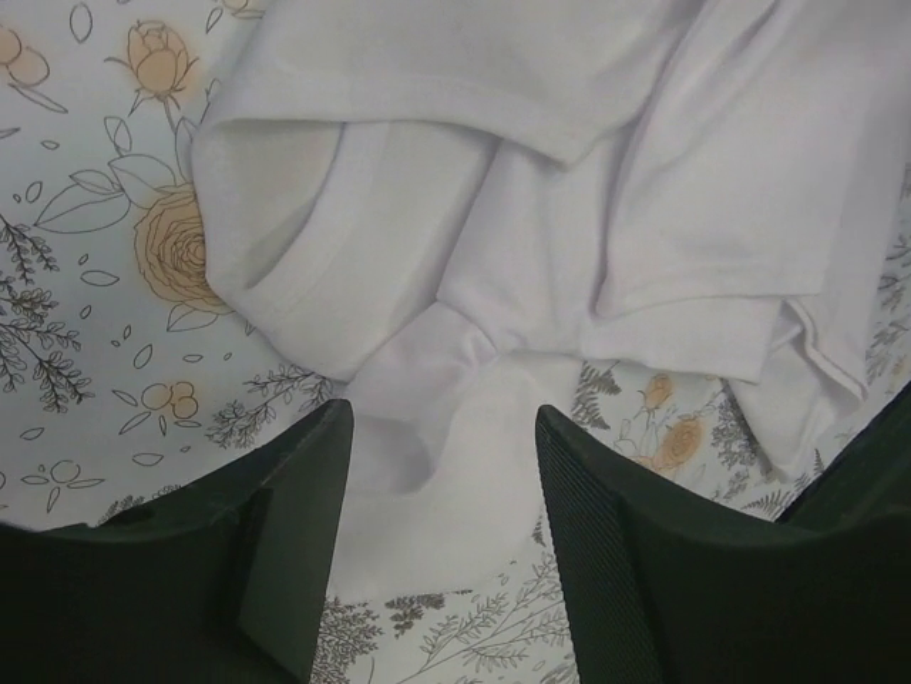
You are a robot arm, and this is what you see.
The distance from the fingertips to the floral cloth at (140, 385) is 0.10 m.
